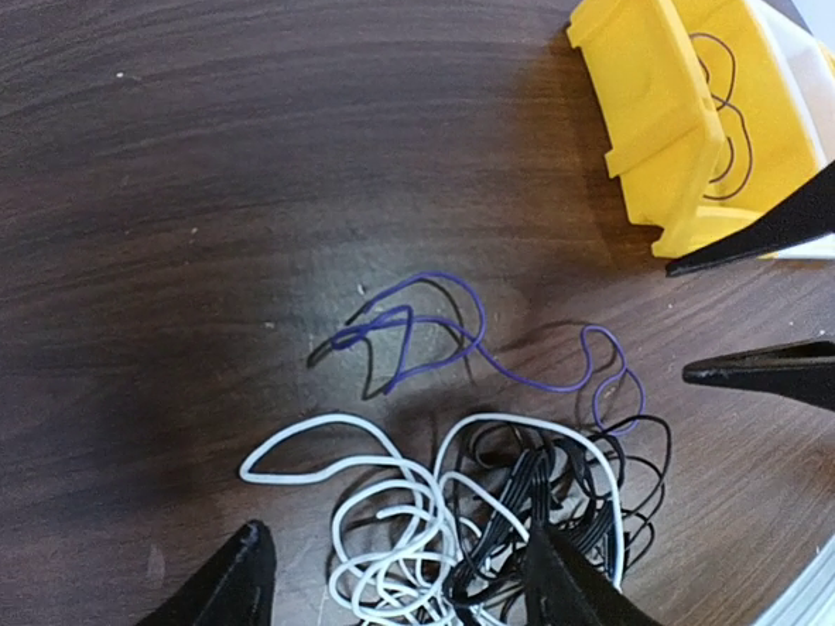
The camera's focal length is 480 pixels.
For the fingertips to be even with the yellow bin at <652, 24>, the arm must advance 16.6 centimeters.
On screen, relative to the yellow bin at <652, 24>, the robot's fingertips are lower.
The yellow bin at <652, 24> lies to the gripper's right.
